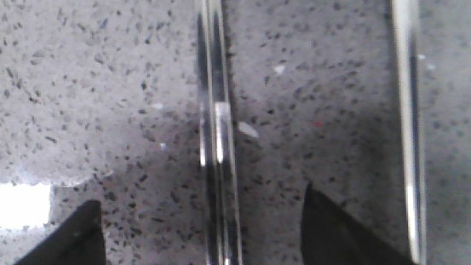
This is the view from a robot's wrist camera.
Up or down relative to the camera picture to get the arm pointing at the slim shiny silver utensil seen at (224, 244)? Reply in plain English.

Head down to aim at the slim shiny silver utensil seen at (224, 244).

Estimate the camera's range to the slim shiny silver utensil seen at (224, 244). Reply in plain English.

It's 139 mm away.

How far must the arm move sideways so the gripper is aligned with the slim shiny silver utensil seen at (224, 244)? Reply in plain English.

That's 6 mm to the right.

